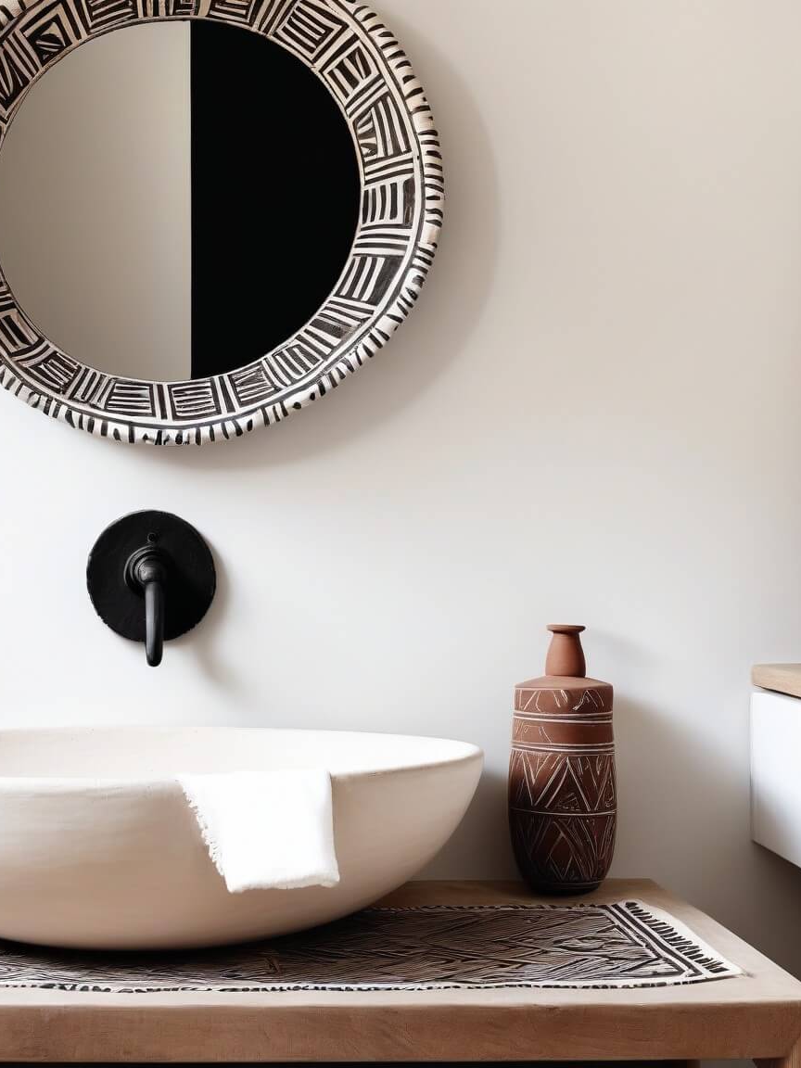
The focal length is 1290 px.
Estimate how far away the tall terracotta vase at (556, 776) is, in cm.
137.7
